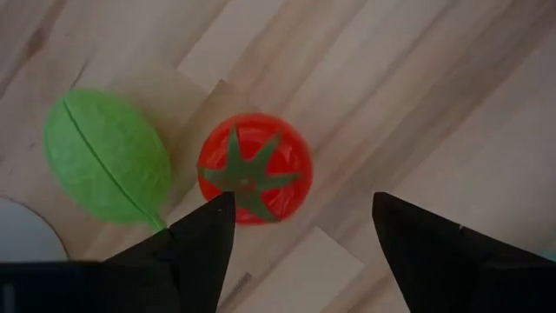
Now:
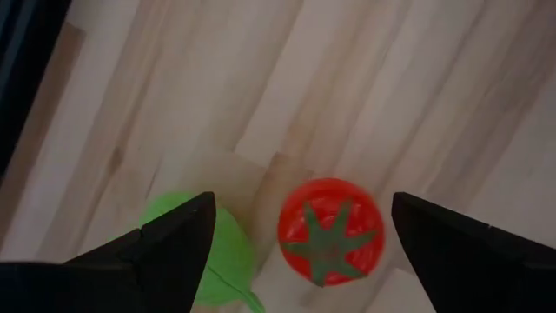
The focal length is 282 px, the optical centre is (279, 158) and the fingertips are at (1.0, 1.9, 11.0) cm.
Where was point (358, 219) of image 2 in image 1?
[283, 158]
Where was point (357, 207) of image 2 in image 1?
[287, 148]
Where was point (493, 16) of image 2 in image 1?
out of view
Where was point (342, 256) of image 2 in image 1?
[258, 195]
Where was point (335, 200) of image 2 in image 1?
[263, 134]
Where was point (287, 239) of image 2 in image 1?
[205, 165]
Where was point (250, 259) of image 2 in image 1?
[165, 181]
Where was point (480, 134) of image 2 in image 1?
[432, 113]
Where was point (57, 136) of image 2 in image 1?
out of view
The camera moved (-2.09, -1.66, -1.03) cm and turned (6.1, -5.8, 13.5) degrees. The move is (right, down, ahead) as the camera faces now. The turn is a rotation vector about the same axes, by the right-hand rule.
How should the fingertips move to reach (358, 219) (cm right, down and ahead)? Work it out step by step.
In image 1: (283, 158)
Lens distortion: small
Corrected for the turn = (283, 158) rotated by (-6.1, 5.8, -13.5) degrees = (315, 184)
Shift in x = 315 − 358 = -43 px
Pixels from centre = 315 − 279 = 36 px
Depth = (focal length × move right − pixels from centre × move ahead) ÷ shift = (282 × (-2.09) − 36 × (-1.03)) ÷ (-43) = (-589.38 − (-37.08)) ÷ (-43) = -552.3 ÷ (-43) = 12.8 cm
Right of the camera = (x − centre x) × depth ÷ focal length = (358 − 279) × 12.8 ÷ 282 = 3.6 cm
Down from the camera = (y − centre y) × depth ÷ focal length = (219 − 158) × 12.8 ÷ 282 = 2.8 cm
From the fingertips = (right, down, depth) − fingertips = (3.6, 2.8, 12.8) − (1.0, 1.9, 11.0) = (2.6, 0.9, 1.8) cm
Is that point where the fingertips would close? maybe
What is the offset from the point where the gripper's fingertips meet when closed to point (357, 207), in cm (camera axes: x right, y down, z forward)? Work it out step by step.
In image 1: (287, 148)
Lens distortion: small
Corrected for the turn = (287, 148) rotated by (-6.1, 5.8, -13.5) degrees = (317, 173)
Shift in x = 317 − 357 = -40 px
Pixels from centre = 317 − 279 = 38 px
Depth = (focal length × move right − pixels from centre × move ahead) ÷ shift = (282 × (-2.09) − 38 × (-1.03)) ÷ (-40) = (-589.38 − (-39.14)) ÷ (-40) = -550.24 ÷ (-40) = 13.8 cm
Right of the camera = (x − centre x) × depth ÷ focal length = (357 − 279) × 13.8 ÷ 282 = 3.8 cm
Down from the camera = (y − centre y) × depth ÷ focal length = (207 − 158) × 13.8 ÷ 282 = 2.4 cm
From the fingertips = (right, down, depth) − fingertips = (3.8, 2.4, 13.8) − (1.0, 1.9, 11.0) = (2.8, 0.5, 2.8) cm
Is that point where the fingertips would close? no
